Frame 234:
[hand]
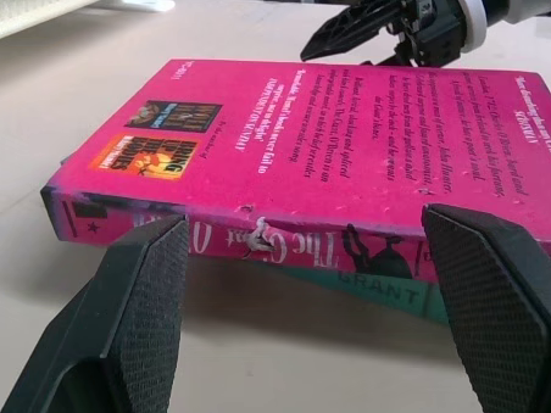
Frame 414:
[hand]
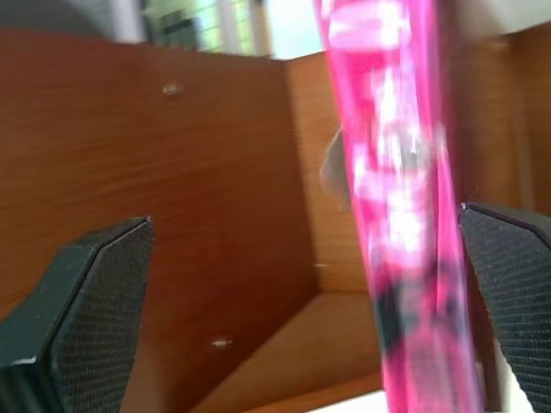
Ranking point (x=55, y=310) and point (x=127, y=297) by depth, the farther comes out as point (x=127, y=297).
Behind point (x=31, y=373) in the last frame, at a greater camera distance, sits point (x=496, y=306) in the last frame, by 3.7 cm.
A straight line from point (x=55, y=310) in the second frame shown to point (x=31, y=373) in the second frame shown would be 1.0 cm long.
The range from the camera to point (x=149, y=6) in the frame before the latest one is 63.0 cm.
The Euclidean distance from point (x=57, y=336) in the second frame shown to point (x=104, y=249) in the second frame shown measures 1.9 cm.
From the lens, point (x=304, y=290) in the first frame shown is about 23.5 cm away.
